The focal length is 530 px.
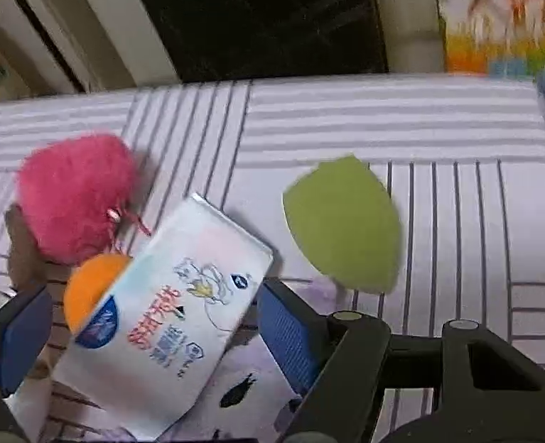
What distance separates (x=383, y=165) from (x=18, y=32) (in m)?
1.220

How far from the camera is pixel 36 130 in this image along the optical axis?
0.969 feet

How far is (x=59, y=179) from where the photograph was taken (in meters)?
0.214

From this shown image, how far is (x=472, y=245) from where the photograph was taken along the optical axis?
18.9 cm

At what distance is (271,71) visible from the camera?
0.811 meters

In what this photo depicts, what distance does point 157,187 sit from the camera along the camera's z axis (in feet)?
0.803

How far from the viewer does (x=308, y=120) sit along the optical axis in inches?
9.69

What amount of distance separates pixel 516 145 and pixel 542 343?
0.088 meters

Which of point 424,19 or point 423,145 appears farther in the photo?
point 424,19

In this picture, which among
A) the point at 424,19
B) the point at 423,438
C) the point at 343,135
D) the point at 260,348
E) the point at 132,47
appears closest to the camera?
the point at 423,438

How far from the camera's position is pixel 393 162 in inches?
8.70

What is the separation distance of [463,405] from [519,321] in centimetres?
11.3

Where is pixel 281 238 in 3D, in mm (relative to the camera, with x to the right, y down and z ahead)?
(3, 7, 212)

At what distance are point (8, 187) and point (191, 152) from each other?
4.38 inches

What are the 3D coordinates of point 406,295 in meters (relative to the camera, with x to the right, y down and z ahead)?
(0.049, 0.027, 0.185)

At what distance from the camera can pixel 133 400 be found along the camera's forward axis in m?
0.160

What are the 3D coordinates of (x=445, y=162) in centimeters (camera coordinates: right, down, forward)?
(7.4, -2.3, 21.4)

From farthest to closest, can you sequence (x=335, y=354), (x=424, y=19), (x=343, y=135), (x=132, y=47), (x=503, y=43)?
(x=132, y=47)
(x=424, y=19)
(x=503, y=43)
(x=343, y=135)
(x=335, y=354)

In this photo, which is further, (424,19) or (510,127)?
(424,19)

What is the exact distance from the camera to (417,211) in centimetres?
20.4

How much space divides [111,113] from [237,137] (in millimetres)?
85

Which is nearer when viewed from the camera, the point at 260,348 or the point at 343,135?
the point at 260,348

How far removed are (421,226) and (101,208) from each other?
0.438ft
